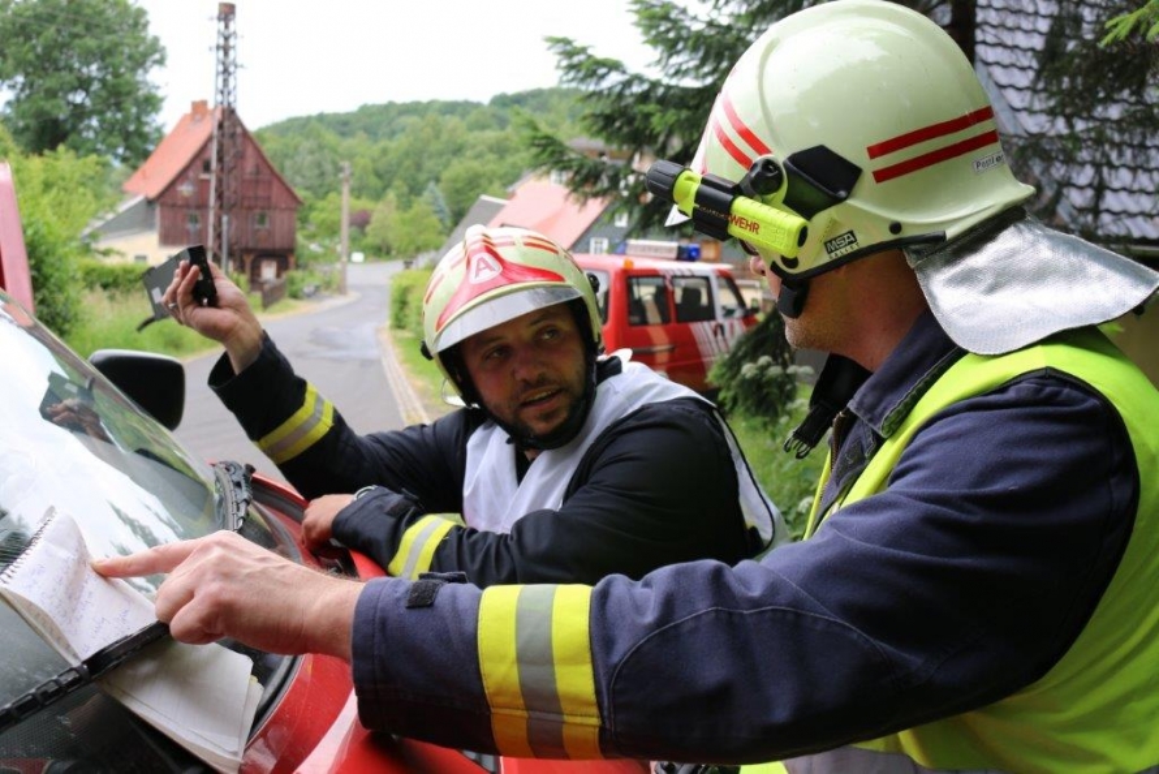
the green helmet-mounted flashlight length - 0.16m.
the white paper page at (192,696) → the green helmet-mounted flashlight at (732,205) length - 0.64m.
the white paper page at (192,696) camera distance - 1.29m.
